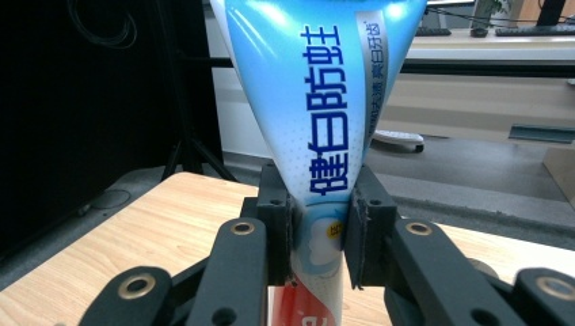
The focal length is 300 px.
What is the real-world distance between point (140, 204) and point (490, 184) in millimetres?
1721

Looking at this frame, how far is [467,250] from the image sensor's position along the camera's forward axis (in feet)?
1.29

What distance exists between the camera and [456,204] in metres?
1.44

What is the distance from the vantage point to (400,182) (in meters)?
1.64

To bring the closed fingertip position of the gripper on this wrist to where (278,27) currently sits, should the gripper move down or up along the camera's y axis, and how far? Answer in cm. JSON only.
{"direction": "up", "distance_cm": 4.0}

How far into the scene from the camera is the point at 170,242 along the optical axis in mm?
437

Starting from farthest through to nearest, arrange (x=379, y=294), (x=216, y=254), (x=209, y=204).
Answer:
(x=209, y=204) → (x=379, y=294) → (x=216, y=254)

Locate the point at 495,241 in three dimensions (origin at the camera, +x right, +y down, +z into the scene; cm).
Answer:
(29.0, 10.9, 40.6)

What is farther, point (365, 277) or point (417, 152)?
point (417, 152)

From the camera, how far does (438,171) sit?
5.642 ft

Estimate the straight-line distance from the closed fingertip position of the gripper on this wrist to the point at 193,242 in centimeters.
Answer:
37.2

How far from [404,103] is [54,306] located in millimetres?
1417

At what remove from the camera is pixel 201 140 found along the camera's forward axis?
1696 mm

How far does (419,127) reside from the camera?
1424 mm

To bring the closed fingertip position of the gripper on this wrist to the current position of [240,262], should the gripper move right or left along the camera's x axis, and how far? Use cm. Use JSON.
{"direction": "left", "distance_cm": 1.8}

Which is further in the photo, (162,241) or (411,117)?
(411,117)

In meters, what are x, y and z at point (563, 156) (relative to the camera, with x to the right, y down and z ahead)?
(1.434, -0.031, 1.518)

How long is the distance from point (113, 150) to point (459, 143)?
2.11 meters

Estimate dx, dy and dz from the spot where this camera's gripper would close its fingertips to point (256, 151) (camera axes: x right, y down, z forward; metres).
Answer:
(-0.195, -0.077, 1.726)

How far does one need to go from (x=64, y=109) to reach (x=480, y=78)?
1.71 meters

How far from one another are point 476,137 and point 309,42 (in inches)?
60.11

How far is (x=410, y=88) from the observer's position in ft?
4.45

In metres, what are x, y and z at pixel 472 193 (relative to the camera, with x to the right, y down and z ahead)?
(0.961, 0.159, 1.516)

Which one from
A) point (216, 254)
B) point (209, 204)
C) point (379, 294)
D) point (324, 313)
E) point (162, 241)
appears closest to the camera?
point (216, 254)

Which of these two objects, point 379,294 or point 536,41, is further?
point 536,41

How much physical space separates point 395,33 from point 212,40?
1.62 metres

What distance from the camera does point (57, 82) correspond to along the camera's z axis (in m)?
1.14
